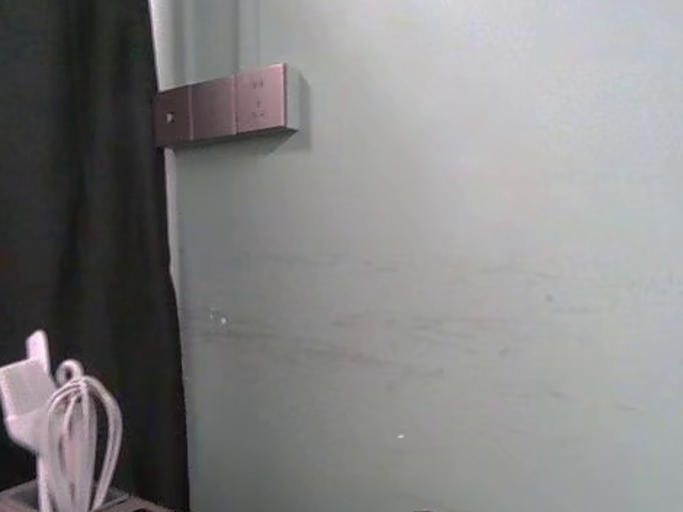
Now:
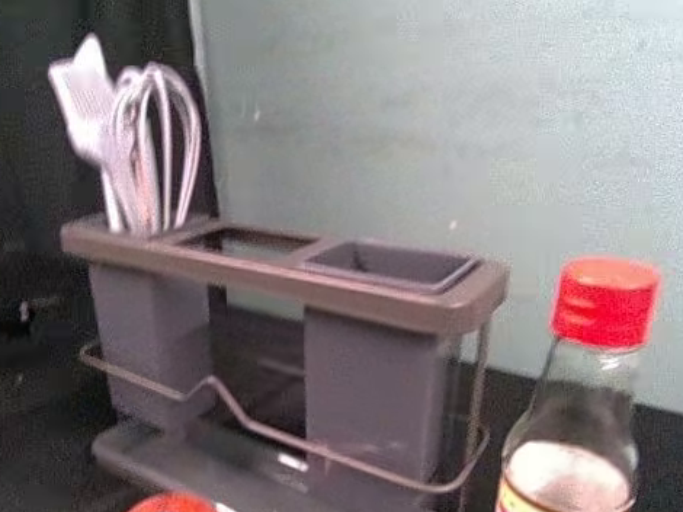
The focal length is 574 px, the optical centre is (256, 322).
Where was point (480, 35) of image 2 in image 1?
[414, 274]
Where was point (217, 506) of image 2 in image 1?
out of view
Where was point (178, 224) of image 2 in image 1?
[96, 507]
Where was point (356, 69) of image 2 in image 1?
[310, 291]
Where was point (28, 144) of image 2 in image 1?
[7, 342]
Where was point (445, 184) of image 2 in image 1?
[391, 398]
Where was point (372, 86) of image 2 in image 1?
[324, 307]
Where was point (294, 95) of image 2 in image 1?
[256, 307]
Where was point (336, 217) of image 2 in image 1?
[294, 419]
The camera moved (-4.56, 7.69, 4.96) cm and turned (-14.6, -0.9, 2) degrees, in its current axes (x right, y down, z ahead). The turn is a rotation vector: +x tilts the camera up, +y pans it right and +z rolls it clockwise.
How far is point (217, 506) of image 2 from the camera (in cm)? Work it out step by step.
Match in image 1: out of view, so can't triangulate
Estimated depth ≈ 31.8 cm
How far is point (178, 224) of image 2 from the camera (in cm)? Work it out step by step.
Match in image 1: (96, 507)
Lens distortion: small
Corrected for the turn = (96, 507) rotated by (14.6, 0.9, -2) degrees = (117, 359)
Shift in y = 359 − 224 = 135 px
Pixels from centre = 359 − 322 = 37 px
Depth = (focal length × move down − pixels from centre × move ahead) ÷ shift = (574 × 7.69 − 37 × 4.96) ÷ 135 = (4414.06 − 183.52) ÷ 135 = 4230.54 ÷ 135 = 31.3 cm
